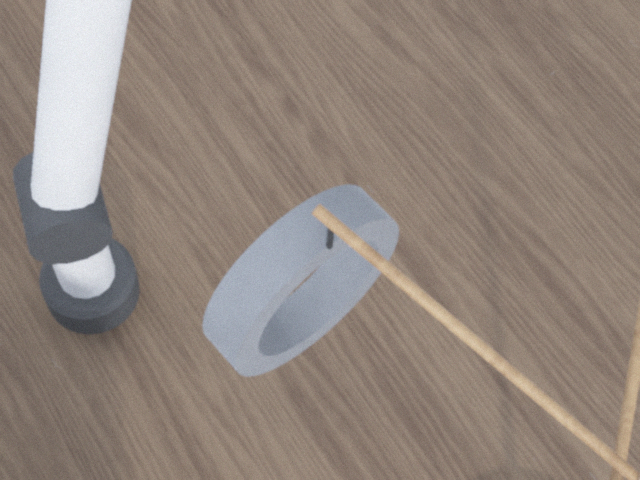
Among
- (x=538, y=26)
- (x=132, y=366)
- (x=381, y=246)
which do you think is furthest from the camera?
(x=538, y=26)

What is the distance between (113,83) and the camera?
565mm

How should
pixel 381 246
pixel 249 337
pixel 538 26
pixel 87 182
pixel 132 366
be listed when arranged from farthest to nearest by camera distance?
pixel 538 26
pixel 132 366
pixel 87 182
pixel 381 246
pixel 249 337

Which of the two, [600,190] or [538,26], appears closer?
[600,190]

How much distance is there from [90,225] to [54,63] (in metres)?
0.14

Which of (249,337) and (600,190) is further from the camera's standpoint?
(600,190)

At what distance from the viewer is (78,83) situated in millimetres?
548

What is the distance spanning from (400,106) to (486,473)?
1.022 ft

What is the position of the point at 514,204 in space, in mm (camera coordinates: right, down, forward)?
(154, -28, 843)

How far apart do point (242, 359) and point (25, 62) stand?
1.621 ft

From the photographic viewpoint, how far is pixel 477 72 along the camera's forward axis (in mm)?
902

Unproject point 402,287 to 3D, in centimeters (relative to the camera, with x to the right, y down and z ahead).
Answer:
(3.5, 2.0, 45.1)

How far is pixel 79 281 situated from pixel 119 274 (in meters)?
0.04

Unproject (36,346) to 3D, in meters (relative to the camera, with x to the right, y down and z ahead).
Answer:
(-0.205, 0.077, 0.772)

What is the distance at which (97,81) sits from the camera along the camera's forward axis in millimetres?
551

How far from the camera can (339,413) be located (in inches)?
29.79

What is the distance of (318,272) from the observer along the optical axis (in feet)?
1.81

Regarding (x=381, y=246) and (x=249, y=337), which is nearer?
(x=249, y=337)

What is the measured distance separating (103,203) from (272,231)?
0.775ft

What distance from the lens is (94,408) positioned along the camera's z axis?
0.75m

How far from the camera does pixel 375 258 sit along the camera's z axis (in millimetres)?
447

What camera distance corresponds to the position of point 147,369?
76.7 cm

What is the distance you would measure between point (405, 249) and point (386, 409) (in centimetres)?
13.0
